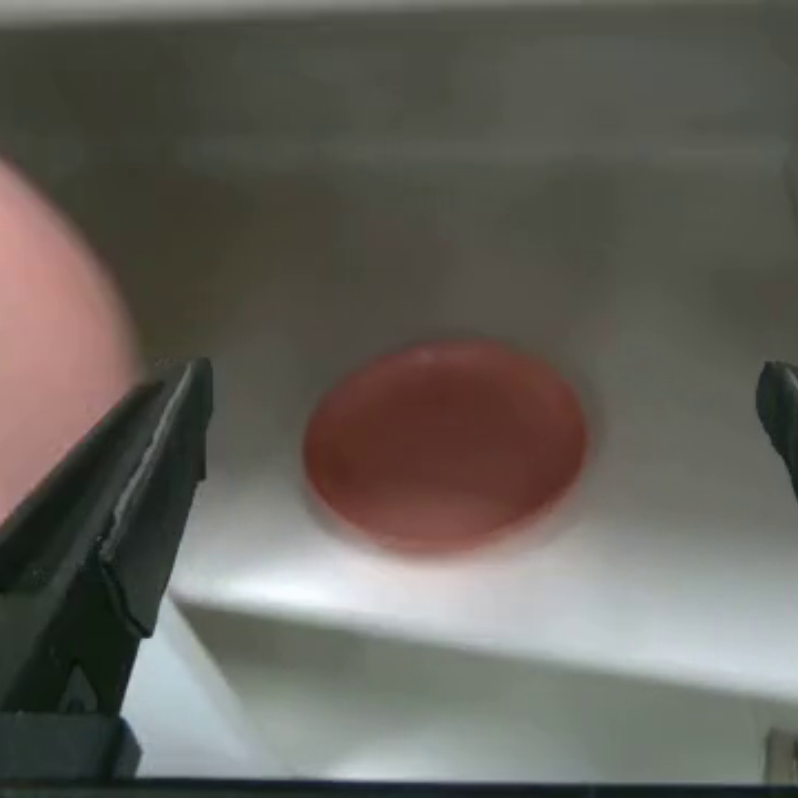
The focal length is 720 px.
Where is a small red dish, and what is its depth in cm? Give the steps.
Position in the image: (444, 444)
Edge pixels: (314, 491), (579, 402)
Span in the image = √((579 - 314)² + (491 - 402)²) = 280 px
Real span ≈ 17.0 cm
Depth = focal length · real span / span in the image = 720 · 17.0 / 280 = 43.7 cm
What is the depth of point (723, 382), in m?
0.480
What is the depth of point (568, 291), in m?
0.571
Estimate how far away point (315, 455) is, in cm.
43.9
